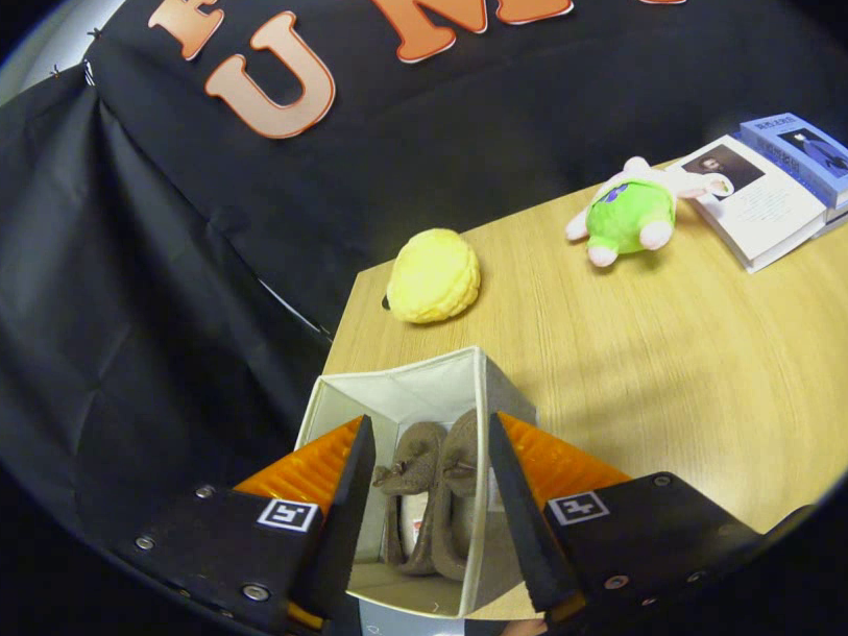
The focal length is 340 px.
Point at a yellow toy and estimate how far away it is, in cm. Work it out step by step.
Pixel: (434, 275)
Edges: (391, 275), (480, 275)
Size in pixels = 480 - 391 = 89 px
Actual size: about 13.2 cm
Depth = focal length * actual size / size in pixels = 340 * 13.2 / 89 = 50.4 cm
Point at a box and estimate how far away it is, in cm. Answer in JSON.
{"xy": [430, 390], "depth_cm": 30.2}
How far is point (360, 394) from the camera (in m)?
0.328
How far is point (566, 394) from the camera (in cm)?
34.7
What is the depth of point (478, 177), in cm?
69.8
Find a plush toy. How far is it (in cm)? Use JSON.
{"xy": [629, 215], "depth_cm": 36.9}
